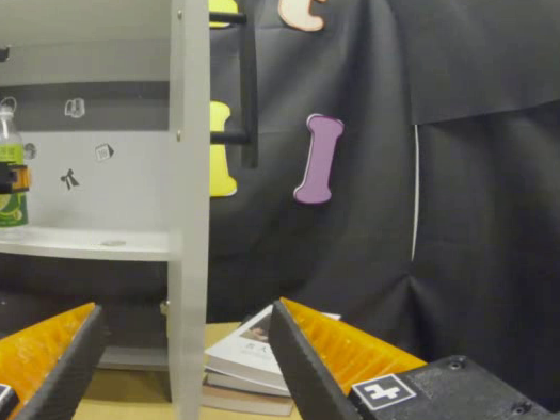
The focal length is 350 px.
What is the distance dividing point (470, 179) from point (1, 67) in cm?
126.0

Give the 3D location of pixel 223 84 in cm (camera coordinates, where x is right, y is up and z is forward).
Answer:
(-14.4, 39.3, 88.1)

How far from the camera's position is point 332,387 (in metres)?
0.09

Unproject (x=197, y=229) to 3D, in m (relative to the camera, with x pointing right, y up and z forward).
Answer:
(-0.045, -0.013, 0.184)

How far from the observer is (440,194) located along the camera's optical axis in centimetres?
100.9

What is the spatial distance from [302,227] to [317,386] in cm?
92.5

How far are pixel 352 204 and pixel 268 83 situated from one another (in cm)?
48.4

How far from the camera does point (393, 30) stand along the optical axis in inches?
41.27

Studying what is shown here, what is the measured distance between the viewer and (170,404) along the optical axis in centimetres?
47.3

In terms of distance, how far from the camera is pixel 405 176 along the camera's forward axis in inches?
43.02

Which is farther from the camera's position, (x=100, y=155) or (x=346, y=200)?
(x=346, y=200)

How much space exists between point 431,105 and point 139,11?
90.6cm

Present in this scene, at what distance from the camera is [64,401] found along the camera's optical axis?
0.258ft

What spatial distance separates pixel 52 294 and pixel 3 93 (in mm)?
543

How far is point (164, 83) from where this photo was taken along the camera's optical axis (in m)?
0.64

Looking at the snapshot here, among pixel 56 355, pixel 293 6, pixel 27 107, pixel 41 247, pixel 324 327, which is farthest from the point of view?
pixel 293 6

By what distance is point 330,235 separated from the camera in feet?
3.46

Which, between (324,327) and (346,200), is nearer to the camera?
(324,327)

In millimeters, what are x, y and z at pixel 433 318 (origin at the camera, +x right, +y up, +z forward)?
(549, -417, 1036)

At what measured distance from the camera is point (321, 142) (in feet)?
3.30

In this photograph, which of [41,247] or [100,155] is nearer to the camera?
[41,247]

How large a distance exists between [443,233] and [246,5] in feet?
3.31

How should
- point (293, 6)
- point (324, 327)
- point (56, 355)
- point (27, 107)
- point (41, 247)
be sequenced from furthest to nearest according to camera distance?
point (293, 6) → point (27, 107) → point (41, 247) → point (324, 327) → point (56, 355)
